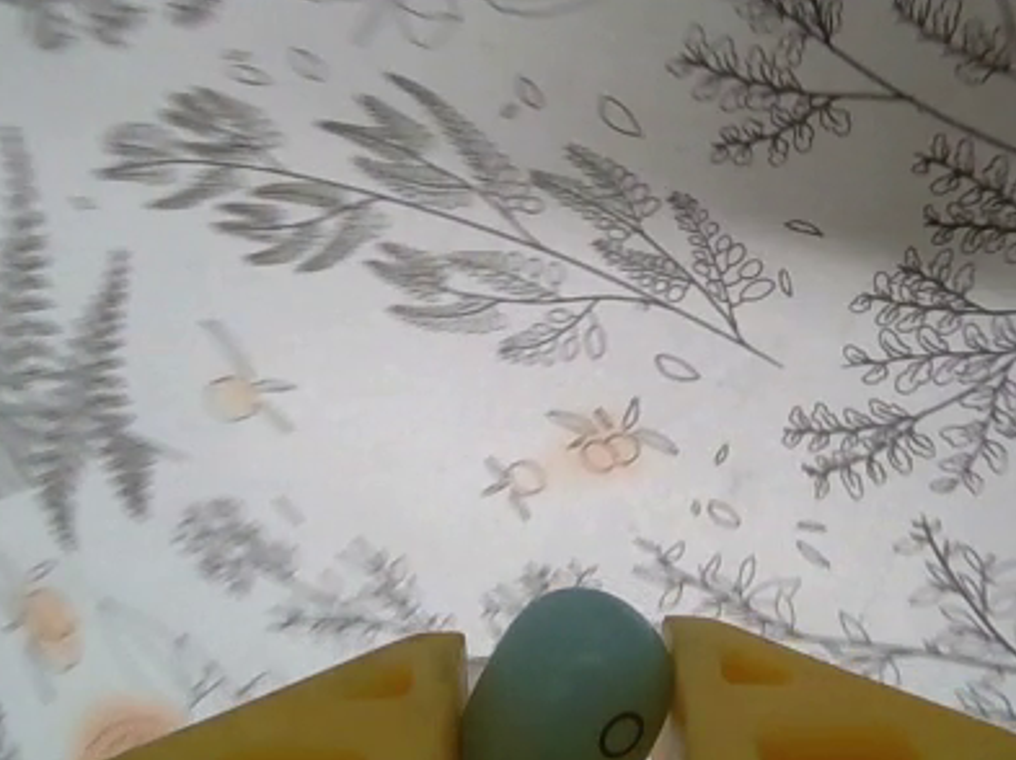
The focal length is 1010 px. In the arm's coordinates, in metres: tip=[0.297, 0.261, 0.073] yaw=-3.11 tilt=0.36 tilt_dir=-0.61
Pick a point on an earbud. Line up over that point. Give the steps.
Earbud: pixel (564, 738)
Going straight down, the gripper lands at: (560, 675)
Gap right in the image ≈ 0.004 m
Gap up in the image ≈ 0.003 m
Image right, in the arm's axes = (cos(yaw), sin(yaw)) = (cos(-3.11), sin(-3.11)) = (-1.000, -0.032)
Image up, in the arm's axes = (-sin(yaw), cos(yaw)) = (0.032, -1.000)
Move = gap right × image right + gap up × image up = 0.004 × (-1.000, -0.032) + 0.003 × (0.032, -1.000) = (-0.004, -0.003) m
New position = tip + move = (0.297, 0.261) + (-0.004, -0.003) = (0.293, 0.258) m
Length of the move = √((-0.004)² + (-0.003)²) = 0.005 m
Lined up before the move (within 0.02 m)? 0.005 < 0.02, so yes
